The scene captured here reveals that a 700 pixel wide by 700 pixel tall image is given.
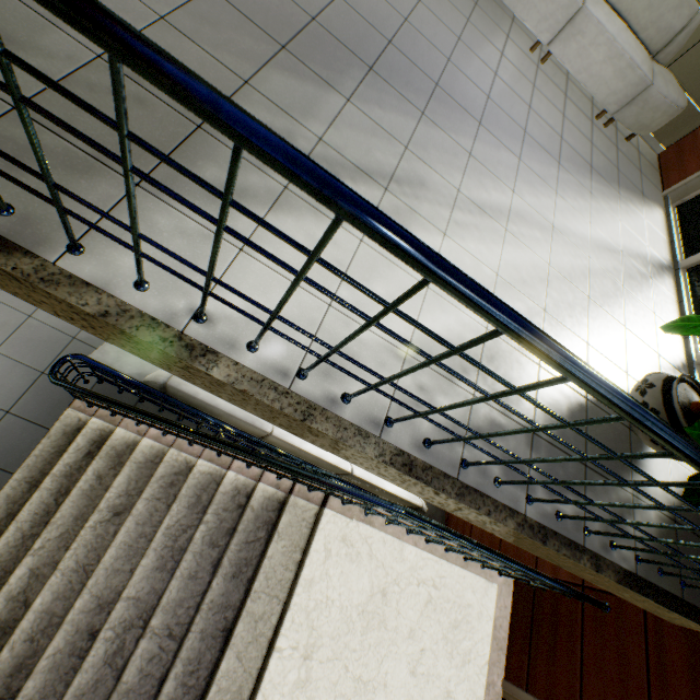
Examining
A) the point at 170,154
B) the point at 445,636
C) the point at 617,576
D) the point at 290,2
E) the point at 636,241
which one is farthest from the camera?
the point at 636,241

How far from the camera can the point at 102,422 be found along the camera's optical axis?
380cm

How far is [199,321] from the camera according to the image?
1467 millimetres

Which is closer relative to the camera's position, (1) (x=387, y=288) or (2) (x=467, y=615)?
(1) (x=387, y=288)

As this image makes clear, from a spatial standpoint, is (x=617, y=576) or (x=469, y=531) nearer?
(x=617, y=576)

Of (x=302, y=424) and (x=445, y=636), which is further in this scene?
(x=445, y=636)

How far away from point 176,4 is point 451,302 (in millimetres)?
2308

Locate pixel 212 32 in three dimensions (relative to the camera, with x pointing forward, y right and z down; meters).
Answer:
(2.02, -0.79, -1.83)

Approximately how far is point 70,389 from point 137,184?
2.49 meters

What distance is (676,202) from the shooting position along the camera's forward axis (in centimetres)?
477

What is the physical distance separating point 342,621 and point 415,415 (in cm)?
250

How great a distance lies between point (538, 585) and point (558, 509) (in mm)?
1991

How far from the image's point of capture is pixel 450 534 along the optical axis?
257cm

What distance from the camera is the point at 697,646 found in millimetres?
2510

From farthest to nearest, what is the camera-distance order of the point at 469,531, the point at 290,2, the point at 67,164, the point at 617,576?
1. the point at 469,531
2. the point at 290,2
3. the point at 617,576
4. the point at 67,164

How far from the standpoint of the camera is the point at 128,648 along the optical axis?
2.85 m

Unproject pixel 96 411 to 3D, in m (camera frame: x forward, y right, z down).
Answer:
(3.81, -2.76, 0.67)

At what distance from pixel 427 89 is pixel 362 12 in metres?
0.78

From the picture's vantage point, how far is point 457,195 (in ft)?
8.59

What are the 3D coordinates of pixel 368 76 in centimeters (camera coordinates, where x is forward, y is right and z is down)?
(257, 13, -202)

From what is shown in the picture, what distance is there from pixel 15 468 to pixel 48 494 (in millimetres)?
592

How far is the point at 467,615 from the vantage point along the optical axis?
3502 millimetres

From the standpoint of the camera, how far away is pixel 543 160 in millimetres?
3465
